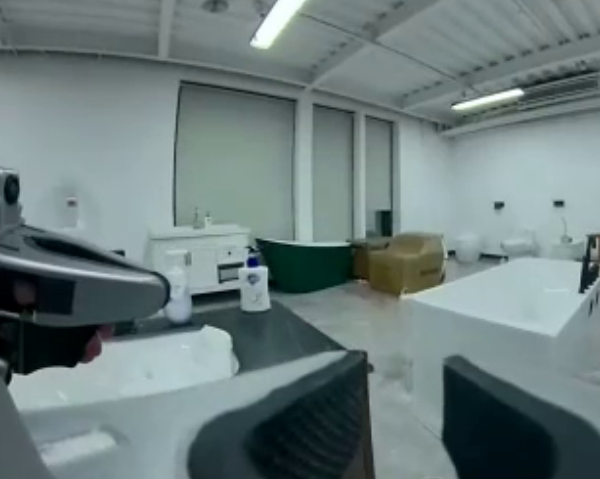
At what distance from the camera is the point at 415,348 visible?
1401 millimetres

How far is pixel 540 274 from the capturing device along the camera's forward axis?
1749 millimetres

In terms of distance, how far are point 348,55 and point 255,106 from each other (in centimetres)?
152.0

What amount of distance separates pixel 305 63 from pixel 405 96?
1858 mm

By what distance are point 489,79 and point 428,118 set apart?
183.8 centimetres

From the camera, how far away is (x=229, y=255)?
340.5 centimetres

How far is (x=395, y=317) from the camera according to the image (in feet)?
8.751

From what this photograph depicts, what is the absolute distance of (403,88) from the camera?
4142 mm

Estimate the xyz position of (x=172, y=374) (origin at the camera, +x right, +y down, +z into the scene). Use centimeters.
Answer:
(-26.1, 26.3, 59.0)

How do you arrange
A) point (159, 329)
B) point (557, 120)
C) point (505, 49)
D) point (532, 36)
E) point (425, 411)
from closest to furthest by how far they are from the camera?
1. point (159, 329)
2. point (425, 411)
3. point (532, 36)
4. point (505, 49)
5. point (557, 120)

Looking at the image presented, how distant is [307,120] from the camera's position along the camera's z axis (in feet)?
13.682

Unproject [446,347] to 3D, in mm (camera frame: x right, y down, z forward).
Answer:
(634, 510, 1207)

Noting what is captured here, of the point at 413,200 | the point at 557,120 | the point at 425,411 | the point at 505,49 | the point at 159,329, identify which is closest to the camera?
the point at 159,329

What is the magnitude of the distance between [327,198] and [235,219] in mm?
1415

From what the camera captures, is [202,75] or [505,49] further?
[202,75]

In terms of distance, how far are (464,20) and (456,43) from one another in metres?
0.492

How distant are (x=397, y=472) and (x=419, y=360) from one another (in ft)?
1.809

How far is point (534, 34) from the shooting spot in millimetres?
2029

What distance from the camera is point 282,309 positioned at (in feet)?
2.671

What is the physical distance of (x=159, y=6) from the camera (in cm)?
243.0

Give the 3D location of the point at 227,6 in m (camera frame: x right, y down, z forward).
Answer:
(-0.672, -1.728, 1.981)

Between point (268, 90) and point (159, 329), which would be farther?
point (268, 90)
